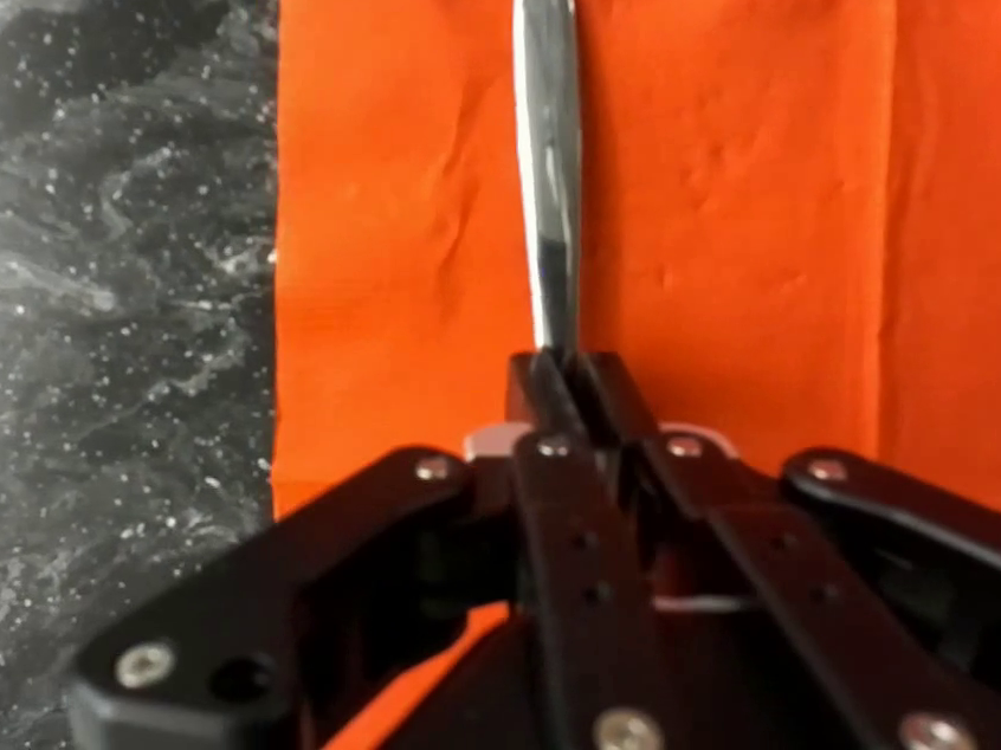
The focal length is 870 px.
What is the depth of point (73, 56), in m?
0.179
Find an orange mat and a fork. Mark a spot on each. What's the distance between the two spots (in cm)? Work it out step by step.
Orange mat: at (741, 193), depth ~ 17.4 cm
Fork: at (549, 123), depth ~ 17.1 cm
Difference across the image ~ 4.1 cm
Depth difference = 17.4 - 17.1 = 0.3 cm
Total distance = sqrt(difference across the image**2 + depth difference**2) = sqrt(4.1**2 + 0.3**2) = 4.1 cm
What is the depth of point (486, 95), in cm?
17.5
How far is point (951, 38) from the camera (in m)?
0.171
